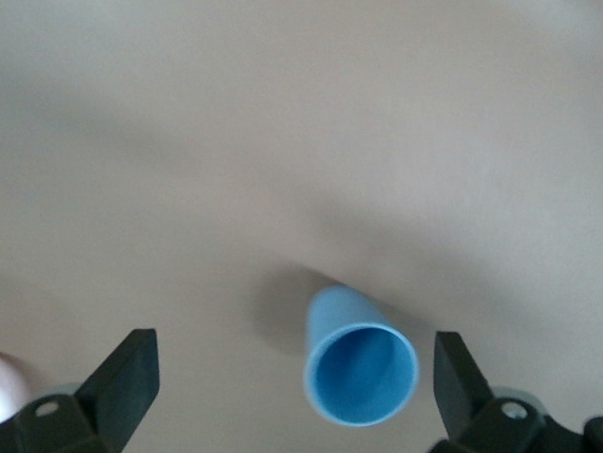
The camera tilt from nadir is 16 degrees.
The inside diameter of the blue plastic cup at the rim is 7.7 centimetres.
